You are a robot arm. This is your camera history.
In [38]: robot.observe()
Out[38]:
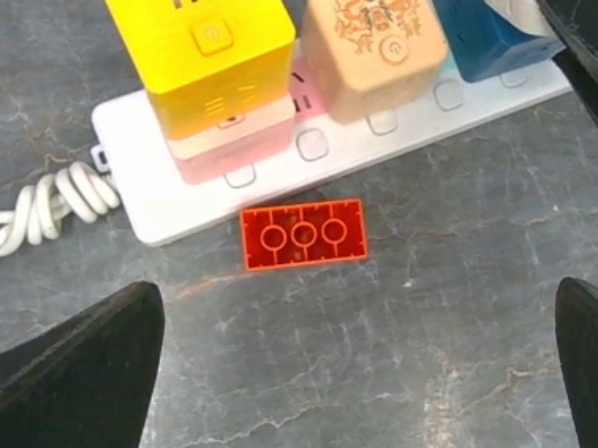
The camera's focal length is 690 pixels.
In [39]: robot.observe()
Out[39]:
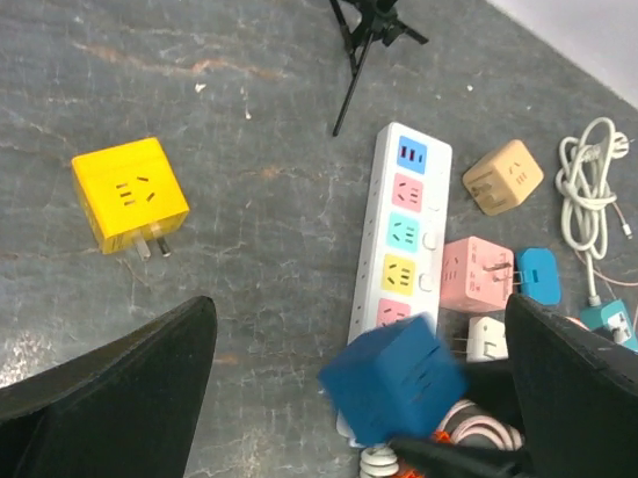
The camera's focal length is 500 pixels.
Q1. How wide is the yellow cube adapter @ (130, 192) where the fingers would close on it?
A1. Best guess: 6.4 cm.

